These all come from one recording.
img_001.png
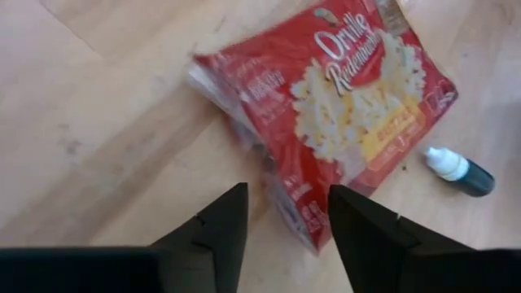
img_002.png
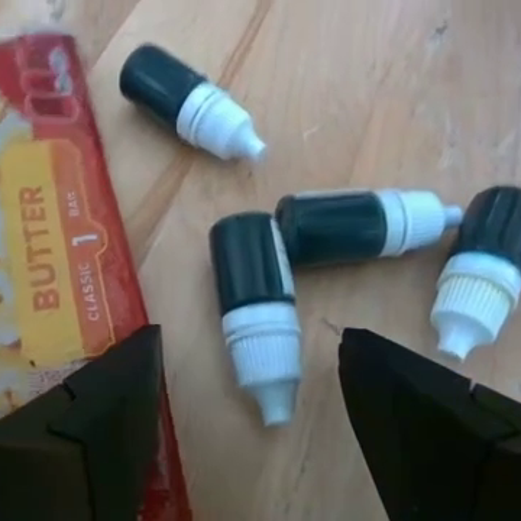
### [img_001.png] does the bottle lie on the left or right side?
right

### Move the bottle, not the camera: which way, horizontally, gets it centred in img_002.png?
right

